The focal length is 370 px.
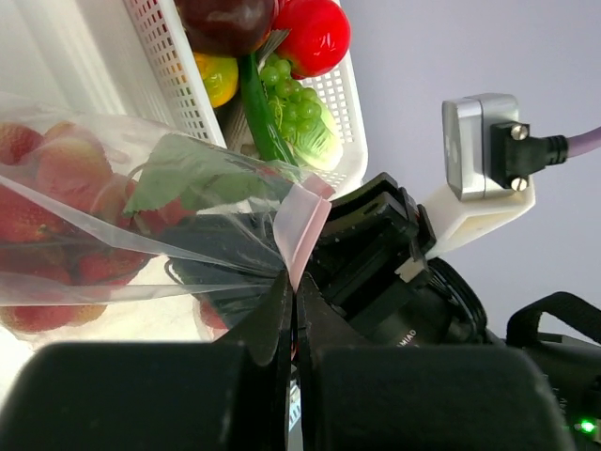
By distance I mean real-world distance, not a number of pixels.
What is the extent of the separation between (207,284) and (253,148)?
0.843 feet

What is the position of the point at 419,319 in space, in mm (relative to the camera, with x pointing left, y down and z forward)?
(-58, 45, 182)

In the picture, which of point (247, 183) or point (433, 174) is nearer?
point (247, 183)

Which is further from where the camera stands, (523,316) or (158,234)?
(523,316)

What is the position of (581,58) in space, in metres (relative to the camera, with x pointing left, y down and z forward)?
(-0.416, -0.253, 0.538)

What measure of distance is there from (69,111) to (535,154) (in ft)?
1.16

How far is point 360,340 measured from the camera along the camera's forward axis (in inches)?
3.11

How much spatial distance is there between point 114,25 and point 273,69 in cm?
15.7

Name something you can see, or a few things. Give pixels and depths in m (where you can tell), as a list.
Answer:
- yellow lemon (218,79): 0.344 m
- pinkish-red zipper strip (302,226)
- green leaf (179,179)

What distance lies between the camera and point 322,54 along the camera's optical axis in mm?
387

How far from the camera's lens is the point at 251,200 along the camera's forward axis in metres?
0.17

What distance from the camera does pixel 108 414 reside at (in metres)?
0.03

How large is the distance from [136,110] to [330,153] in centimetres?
24.3

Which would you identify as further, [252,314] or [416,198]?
[416,198]

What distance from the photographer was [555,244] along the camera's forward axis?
67.5 centimetres

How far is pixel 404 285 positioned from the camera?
0.500ft

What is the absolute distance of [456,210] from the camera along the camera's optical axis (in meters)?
0.17

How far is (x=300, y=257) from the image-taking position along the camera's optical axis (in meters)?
0.14
